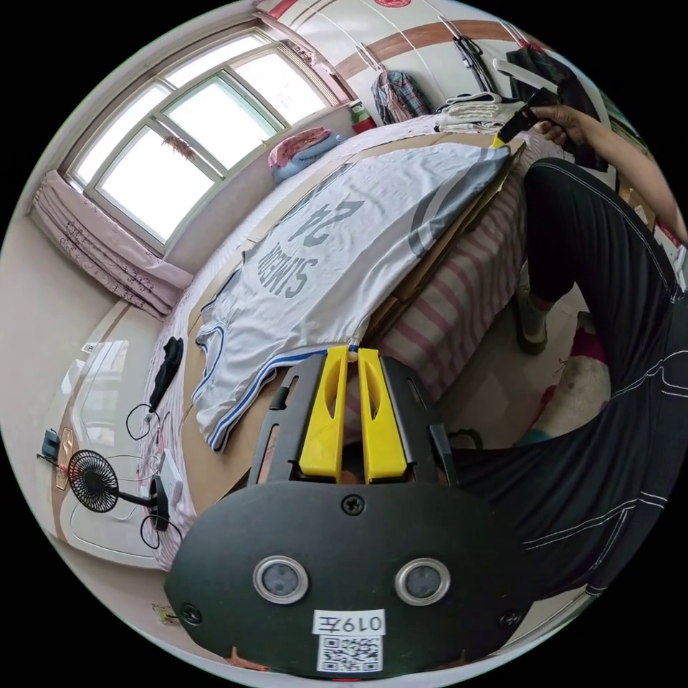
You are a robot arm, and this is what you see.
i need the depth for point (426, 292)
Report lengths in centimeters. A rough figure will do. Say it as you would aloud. Thirty-four centimetres
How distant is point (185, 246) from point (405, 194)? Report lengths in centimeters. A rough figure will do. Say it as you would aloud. Three hundred twenty-seven centimetres
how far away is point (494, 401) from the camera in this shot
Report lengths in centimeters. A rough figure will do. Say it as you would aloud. Eighty-seven centimetres
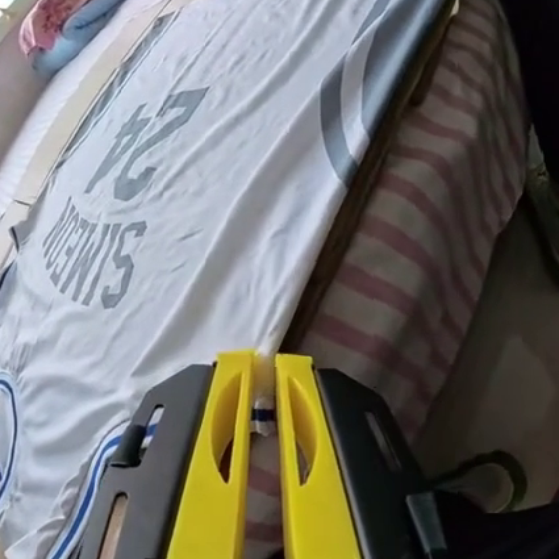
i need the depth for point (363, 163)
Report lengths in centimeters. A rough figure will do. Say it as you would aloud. Thirty-six centimetres
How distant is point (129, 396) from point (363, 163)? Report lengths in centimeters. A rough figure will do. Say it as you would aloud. Thirty-four centimetres
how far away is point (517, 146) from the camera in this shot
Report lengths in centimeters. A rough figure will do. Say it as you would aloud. Fifty-three centimetres
